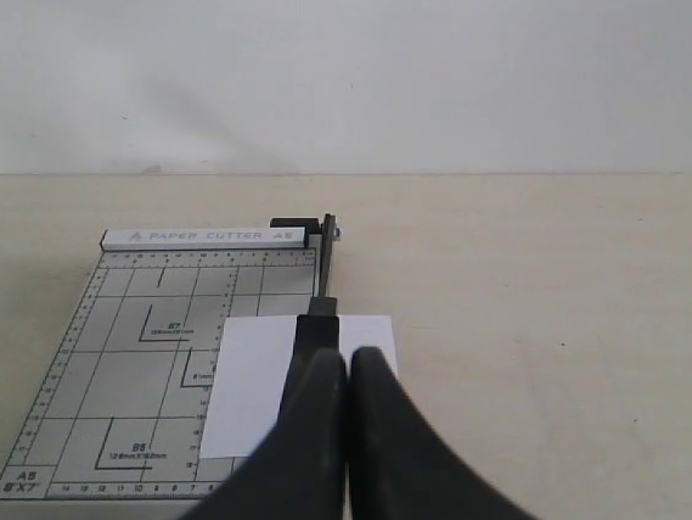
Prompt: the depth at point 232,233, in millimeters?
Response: 489 millimeters

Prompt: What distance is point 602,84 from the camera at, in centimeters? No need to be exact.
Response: 54 centimeters

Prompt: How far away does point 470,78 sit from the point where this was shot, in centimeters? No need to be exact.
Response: 54 centimeters

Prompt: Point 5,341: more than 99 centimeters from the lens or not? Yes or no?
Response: no

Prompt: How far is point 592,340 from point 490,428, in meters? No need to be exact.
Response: 0.11 meters

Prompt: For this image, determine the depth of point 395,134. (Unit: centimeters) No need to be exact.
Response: 59 centimeters

